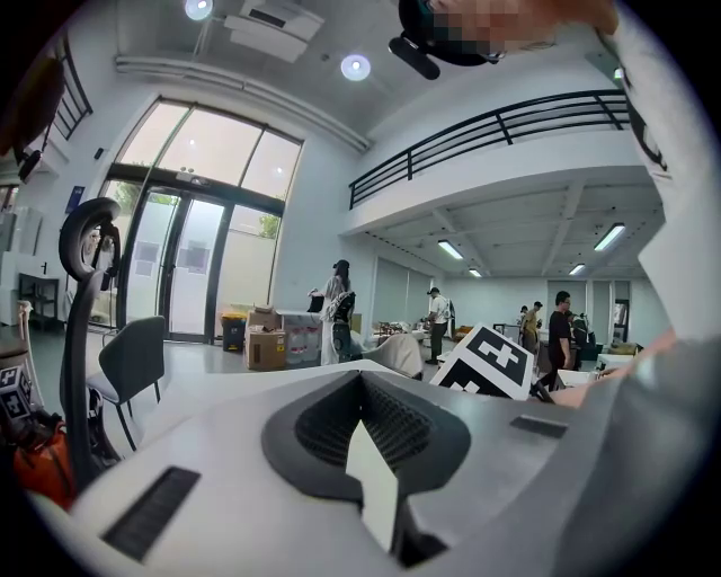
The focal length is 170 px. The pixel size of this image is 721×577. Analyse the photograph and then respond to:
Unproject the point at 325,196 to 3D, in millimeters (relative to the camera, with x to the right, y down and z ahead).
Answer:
(-711, -1951, 3325)

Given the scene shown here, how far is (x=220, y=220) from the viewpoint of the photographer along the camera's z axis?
2.32 metres

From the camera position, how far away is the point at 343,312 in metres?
2.17

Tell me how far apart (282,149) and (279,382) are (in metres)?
4.34

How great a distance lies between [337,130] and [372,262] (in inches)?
128.48

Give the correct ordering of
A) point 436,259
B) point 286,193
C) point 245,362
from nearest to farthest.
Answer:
point 245,362, point 286,193, point 436,259

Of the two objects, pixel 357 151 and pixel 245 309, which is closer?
pixel 245 309

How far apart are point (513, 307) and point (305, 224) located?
6251mm

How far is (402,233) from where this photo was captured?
3.77 metres

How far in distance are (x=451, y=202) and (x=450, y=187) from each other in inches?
7.86

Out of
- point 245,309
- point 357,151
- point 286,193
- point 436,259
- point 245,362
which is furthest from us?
point 436,259

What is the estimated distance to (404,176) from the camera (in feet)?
8.14

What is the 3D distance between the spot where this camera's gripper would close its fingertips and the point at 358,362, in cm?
63.3

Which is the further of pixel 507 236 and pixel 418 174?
pixel 507 236

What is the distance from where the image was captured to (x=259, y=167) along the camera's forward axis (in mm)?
2657

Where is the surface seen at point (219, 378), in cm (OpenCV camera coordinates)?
(-39.7, 25.5, 37.2)

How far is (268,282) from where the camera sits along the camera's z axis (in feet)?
9.55

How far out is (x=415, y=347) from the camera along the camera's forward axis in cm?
115.2

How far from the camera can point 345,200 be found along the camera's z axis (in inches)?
143.08

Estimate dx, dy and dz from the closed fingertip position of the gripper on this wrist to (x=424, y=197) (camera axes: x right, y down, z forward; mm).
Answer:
(868, -1271, 1935)

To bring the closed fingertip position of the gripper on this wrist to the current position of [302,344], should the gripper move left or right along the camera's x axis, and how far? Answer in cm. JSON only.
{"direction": "left", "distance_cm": 86.3}

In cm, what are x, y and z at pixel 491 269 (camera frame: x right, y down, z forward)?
(443.2, -62.5, 483.5)

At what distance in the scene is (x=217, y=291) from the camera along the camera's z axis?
2363 mm

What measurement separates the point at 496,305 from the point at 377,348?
17.979 feet

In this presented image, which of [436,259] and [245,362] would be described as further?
[436,259]

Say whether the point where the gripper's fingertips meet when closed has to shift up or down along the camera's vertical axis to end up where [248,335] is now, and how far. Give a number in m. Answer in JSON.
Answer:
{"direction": "down", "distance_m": 0.546}

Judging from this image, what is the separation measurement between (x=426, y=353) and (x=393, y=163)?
4.57 m
